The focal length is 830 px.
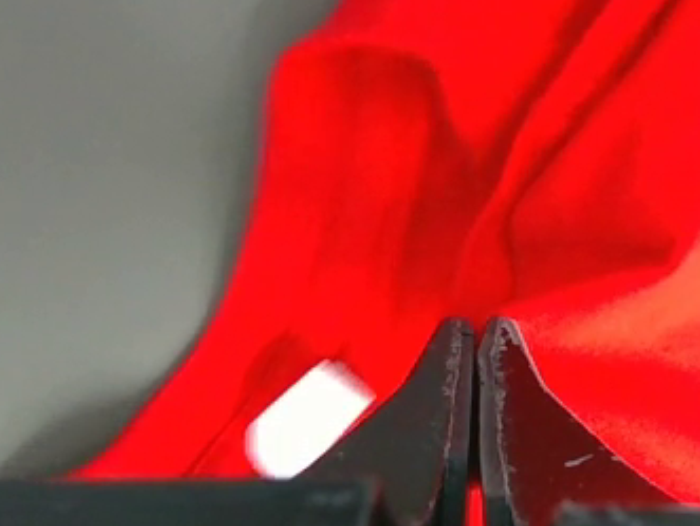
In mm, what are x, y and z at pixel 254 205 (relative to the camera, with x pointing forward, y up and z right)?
(171, 12, -19)

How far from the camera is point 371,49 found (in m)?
0.160

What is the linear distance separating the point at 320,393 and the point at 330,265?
28mm

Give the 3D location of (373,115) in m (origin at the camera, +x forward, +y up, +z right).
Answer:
(0.168, 0.030, 0.005)

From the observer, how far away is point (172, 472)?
18.4 cm

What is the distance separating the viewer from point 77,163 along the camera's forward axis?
166 millimetres

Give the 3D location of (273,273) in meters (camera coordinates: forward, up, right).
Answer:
(0.178, -0.002, -0.016)

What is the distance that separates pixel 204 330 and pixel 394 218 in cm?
4.7

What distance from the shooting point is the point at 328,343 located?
0.182m

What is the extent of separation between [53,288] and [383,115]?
73 mm

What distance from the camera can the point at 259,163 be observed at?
174mm

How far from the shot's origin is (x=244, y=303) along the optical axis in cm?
17.9

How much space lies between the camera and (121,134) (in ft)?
0.546

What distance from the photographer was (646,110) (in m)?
0.176

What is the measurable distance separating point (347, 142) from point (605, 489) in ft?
0.351

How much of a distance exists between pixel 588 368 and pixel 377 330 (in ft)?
0.168

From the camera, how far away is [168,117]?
0.550 ft

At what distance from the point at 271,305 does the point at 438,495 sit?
0.356 ft
